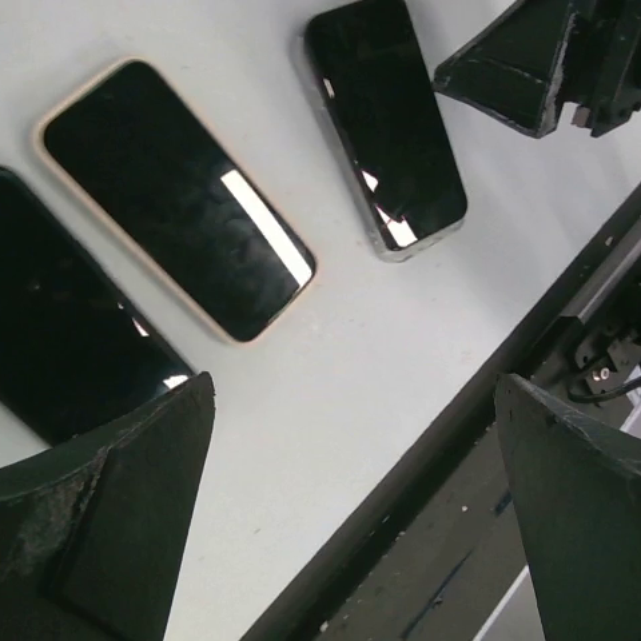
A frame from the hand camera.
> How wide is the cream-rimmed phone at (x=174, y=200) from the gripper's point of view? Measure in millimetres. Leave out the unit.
72
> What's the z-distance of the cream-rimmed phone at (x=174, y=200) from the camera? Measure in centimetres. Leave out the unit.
27.1
